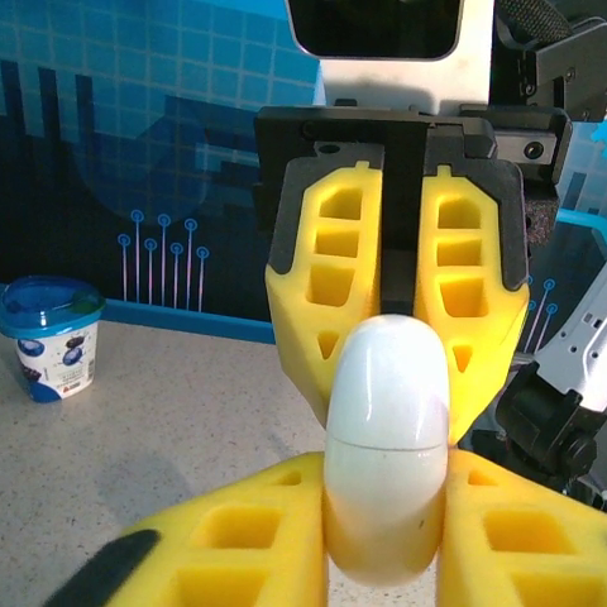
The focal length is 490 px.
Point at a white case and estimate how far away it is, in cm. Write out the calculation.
Position in the image: (387, 443)
Edges: (325, 446), (448, 453)
Size in the image = √((448 − 325)² + (453 − 446)²) = 123 px
Real size ≈ 1.9 cm
Distance = focal length × real size ÷ size in the image = 490 × 1.9 ÷ 123 = 7.6 cm
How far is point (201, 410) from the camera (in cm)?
54.5
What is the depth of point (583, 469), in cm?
43.4
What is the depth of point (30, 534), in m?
0.381
